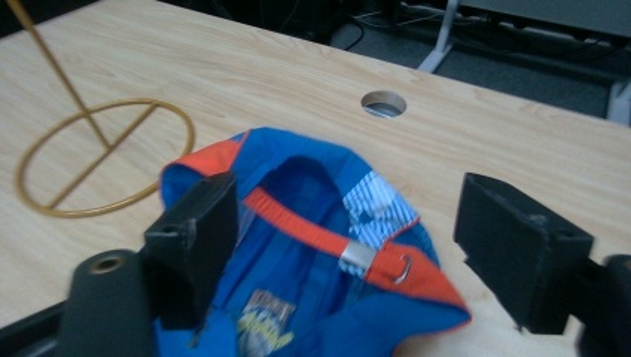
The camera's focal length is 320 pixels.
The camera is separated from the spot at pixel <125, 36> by 48.0cm.
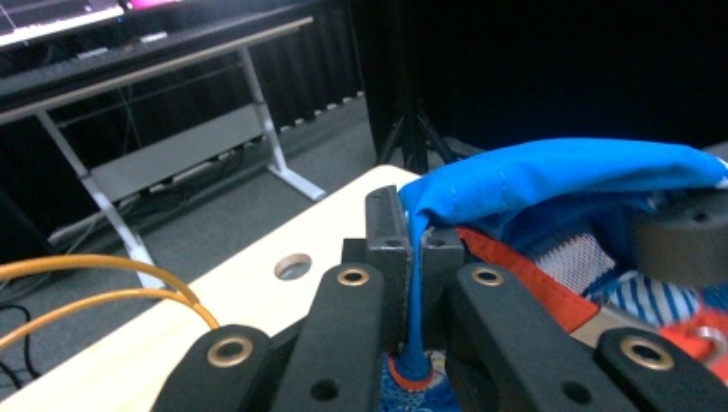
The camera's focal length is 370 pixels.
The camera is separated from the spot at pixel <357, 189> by 59.4cm.
